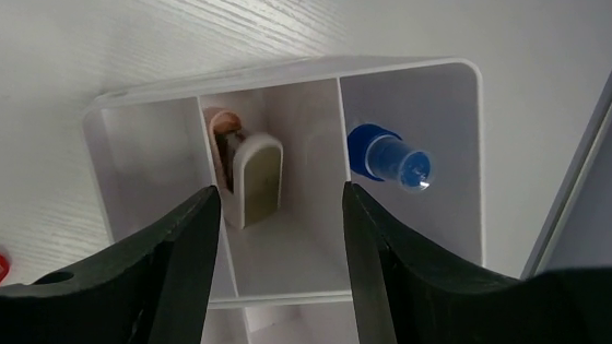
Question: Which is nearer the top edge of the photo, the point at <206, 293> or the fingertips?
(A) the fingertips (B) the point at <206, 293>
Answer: (A) the fingertips

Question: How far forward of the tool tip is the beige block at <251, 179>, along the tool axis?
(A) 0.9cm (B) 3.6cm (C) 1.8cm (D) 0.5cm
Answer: (B) 3.6cm

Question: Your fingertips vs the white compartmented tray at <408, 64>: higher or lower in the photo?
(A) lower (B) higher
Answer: (A) lower

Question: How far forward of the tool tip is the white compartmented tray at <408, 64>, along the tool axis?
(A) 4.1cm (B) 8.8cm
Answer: (A) 4.1cm

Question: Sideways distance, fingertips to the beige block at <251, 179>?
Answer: 1.6cm to the left.

